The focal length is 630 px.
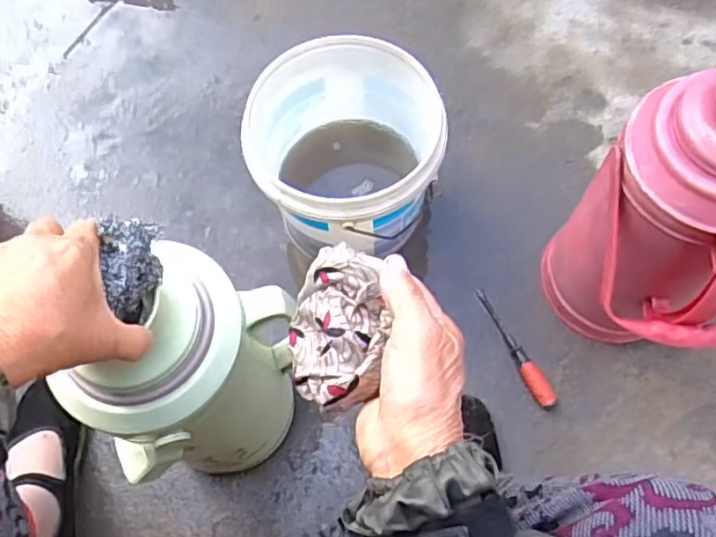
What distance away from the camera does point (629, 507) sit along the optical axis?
12.66 inches

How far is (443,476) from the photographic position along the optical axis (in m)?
0.28

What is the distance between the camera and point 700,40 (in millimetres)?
893

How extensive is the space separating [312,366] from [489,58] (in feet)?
2.28

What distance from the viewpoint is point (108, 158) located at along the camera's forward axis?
2.882 feet

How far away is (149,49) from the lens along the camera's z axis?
94.4cm

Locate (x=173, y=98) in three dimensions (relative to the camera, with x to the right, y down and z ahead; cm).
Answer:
(-26.8, -24.7, 91.2)

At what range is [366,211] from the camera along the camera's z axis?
0.64m

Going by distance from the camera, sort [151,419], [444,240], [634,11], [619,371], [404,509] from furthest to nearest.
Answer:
[634,11]
[444,240]
[619,371]
[151,419]
[404,509]

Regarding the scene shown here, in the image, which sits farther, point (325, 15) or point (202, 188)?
point (325, 15)

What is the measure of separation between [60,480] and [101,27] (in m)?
0.66

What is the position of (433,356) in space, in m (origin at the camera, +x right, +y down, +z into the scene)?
(0.038, 0.044, 0.314)

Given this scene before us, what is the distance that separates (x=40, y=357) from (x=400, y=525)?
19.1 cm

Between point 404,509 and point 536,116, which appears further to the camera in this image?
point 536,116

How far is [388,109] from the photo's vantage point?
30.89 inches

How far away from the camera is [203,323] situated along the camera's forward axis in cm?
45.1

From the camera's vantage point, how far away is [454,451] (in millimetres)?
296

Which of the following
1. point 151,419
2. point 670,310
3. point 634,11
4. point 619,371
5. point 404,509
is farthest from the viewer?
point 634,11

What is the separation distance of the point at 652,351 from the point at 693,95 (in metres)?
0.36

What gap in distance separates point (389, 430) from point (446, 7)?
803 mm

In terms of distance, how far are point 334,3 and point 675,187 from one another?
64.5cm

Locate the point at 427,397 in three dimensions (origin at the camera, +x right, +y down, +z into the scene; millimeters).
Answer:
(33, 62, 304)

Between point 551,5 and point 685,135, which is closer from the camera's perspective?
point 685,135
